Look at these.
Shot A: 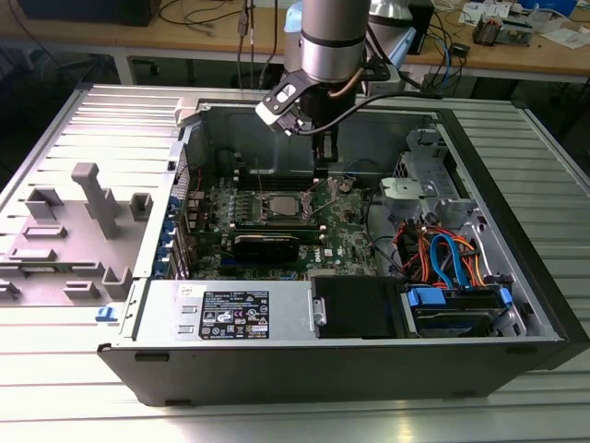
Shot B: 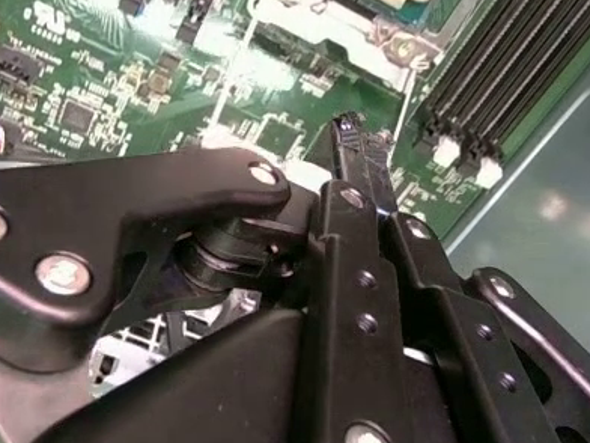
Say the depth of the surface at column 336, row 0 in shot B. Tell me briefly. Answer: Somewhere near 7.9 inches.
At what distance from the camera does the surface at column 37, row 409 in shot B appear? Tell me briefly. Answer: The camera is 2.7 inches from the surface at column 37, row 409 in shot B.
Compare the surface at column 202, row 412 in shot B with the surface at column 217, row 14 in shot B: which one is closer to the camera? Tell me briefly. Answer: Pretty sure it's the surface at column 202, row 412 in shot B.
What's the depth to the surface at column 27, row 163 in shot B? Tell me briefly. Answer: Close to 9.5 inches.
